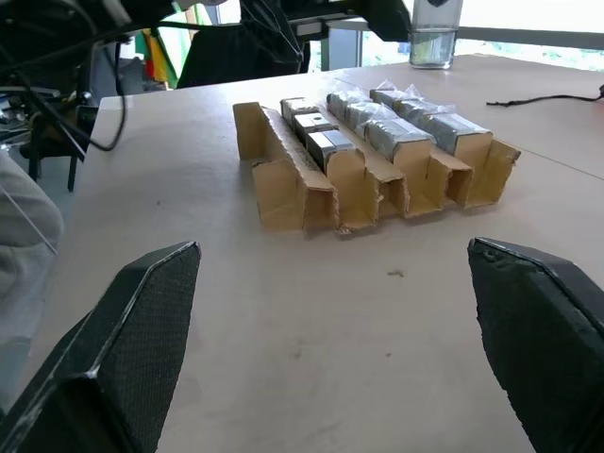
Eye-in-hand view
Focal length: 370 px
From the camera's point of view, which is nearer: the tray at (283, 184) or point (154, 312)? Point (154, 312) is nearer.
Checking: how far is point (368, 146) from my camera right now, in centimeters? Somewhere near 27.7 centimeters.
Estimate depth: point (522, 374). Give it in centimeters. Close to 7.4 centimeters.
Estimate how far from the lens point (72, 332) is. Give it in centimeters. I'd estimate 6.2 centimeters.
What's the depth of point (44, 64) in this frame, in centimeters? It's roughly 28.8 centimeters from the lens.
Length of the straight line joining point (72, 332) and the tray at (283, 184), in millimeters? Straight line: 179 millimeters.
